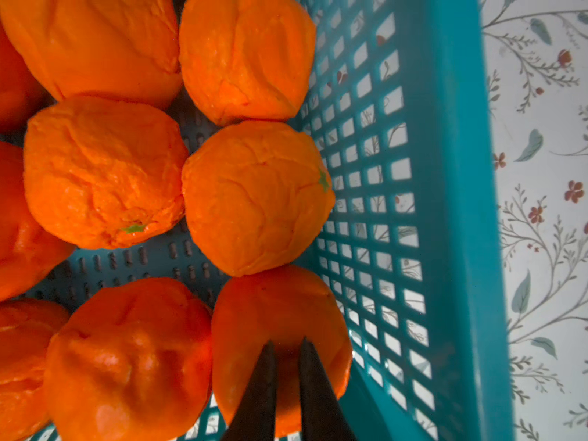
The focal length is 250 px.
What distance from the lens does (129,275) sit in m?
0.156

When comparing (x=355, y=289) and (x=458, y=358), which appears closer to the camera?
(x=458, y=358)

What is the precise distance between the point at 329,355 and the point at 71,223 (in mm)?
109

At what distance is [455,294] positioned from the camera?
0.075 m

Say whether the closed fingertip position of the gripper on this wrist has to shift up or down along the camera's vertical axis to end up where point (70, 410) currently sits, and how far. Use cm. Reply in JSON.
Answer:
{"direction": "down", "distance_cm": 1.9}

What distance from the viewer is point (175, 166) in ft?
0.363

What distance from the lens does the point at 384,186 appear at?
0.099 metres

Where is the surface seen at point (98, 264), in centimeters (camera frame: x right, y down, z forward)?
(-12.4, 2.6, 15.5)

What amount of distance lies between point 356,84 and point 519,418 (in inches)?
10.50

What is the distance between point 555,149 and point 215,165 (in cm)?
25.0

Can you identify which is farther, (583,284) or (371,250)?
(583,284)

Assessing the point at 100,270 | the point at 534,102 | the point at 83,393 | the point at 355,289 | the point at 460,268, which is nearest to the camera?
the point at 460,268

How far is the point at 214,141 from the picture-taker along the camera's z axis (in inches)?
4.11

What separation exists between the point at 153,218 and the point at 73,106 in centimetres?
4.9

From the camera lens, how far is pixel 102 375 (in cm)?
9.7

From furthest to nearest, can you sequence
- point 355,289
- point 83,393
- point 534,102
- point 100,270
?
point 534,102, point 100,270, point 355,289, point 83,393

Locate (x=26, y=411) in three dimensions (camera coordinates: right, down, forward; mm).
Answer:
(-123, 82, 113)

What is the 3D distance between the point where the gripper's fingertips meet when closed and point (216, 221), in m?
0.058

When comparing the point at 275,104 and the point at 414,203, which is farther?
the point at 275,104

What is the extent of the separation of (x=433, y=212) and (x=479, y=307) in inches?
1.08

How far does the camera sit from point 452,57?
0.067 metres

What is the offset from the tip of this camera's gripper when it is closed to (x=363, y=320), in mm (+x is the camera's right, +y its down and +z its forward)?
(37, 0, 36)

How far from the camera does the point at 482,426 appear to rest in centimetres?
7.4

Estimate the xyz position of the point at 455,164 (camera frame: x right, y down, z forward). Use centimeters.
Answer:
(4.5, -1.4, 6.9)

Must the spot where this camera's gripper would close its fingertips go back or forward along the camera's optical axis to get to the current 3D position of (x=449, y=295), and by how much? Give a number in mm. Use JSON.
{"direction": "back", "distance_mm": 19}

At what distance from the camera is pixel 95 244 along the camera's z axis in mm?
106

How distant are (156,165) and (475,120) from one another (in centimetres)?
11.4
